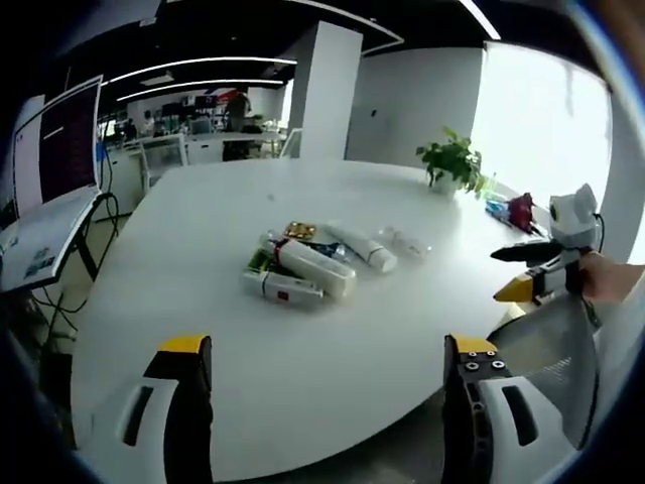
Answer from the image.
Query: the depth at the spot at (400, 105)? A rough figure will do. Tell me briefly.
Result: Estimated at 101 inches.
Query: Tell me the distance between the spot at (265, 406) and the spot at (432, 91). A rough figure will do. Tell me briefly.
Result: It's about 128 inches.
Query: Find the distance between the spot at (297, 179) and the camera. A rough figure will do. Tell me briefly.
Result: The depth is 31 inches.
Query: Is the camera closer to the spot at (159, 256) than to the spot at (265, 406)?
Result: no
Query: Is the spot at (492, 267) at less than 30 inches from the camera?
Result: yes
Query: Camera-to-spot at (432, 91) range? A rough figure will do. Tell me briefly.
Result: The camera is 81 inches from the spot at (432, 91).
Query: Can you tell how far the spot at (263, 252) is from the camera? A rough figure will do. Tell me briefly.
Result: Close to 14 inches.
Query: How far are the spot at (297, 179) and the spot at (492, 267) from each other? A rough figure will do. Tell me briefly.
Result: Close to 28 inches.
